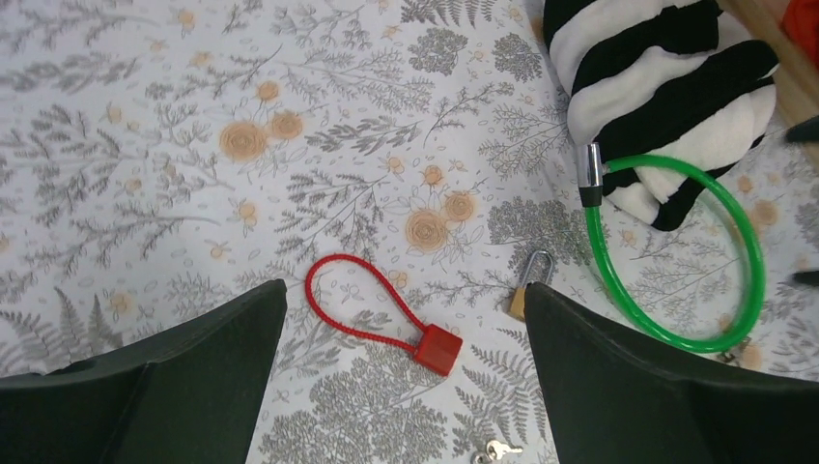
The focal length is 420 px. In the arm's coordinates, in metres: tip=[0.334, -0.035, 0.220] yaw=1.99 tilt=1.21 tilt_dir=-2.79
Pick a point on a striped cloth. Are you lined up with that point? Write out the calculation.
Striped cloth: pixel (663, 68)
Where the gripper would land if it went straight down: (363, 339)
Offset right in the picture: about 0.286 m
Offset up in the picture: about 0.264 m
Picture right, in the arm's axes = (cos(yaw), sin(yaw)) = (cos(1.99), sin(1.99)) = (-0.407, 0.913)
Picture up, in the arm's axes = (-sin(yaw), cos(yaw)) = (-0.913, -0.407)
Move = offset right * picture right + offset up * picture up = 0.286 * (-0.407, 0.913) + 0.264 * (-0.913, -0.407) = (-0.357, 0.154) m
New position = tip + move = (0.334, -0.035) + (-0.357, 0.154) = (-0.023, 0.119) m
Length of the move = sqrt((-0.357)^2 + 0.154^2) = 0.389 m
Lined up (within 0.02 m)? 0.389 >= 0.02, so no
